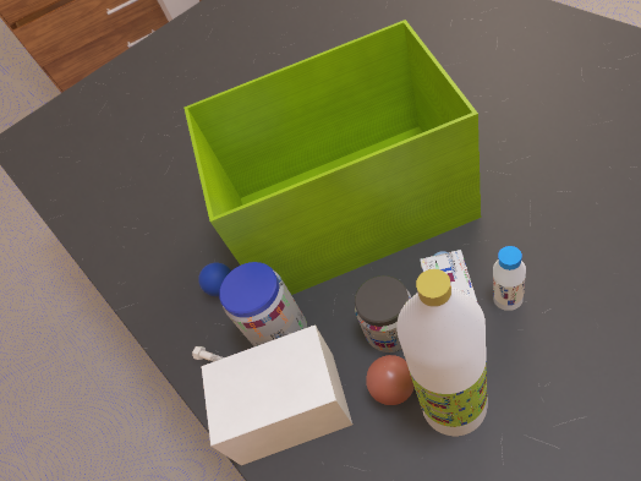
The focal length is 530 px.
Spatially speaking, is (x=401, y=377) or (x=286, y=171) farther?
(x=286, y=171)

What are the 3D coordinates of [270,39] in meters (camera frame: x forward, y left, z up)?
(1.350, 0.118, 0.488)

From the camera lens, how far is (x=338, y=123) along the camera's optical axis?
0.975 m

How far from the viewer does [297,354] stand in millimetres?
698

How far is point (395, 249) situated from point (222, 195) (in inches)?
11.35

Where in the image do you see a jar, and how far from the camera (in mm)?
[259, 304], 709 mm

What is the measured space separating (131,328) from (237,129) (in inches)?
15.06

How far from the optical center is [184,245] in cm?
101.0

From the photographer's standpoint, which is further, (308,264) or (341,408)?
(308,264)

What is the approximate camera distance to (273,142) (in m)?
0.968

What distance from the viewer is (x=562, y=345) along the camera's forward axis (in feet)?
2.317

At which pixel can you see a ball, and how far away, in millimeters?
[389,380], 678 millimeters

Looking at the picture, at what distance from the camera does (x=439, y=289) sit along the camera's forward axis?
17.98 inches

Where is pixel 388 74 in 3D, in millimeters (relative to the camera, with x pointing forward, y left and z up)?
(929, -118, 285)

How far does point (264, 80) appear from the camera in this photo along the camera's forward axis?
2.873 feet

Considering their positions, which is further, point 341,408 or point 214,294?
point 214,294

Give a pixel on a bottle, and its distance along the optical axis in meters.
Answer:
(509, 279), 0.697 meters

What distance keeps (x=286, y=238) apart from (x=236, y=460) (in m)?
0.312

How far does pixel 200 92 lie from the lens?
1.292 metres

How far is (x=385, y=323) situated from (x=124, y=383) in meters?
1.237
